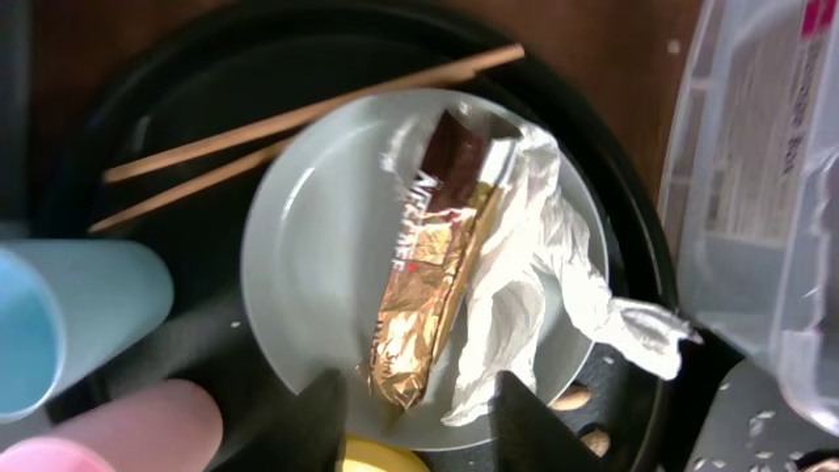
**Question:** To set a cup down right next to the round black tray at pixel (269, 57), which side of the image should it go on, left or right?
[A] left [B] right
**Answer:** A

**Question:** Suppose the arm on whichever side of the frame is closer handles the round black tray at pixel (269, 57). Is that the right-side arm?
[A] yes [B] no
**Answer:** B

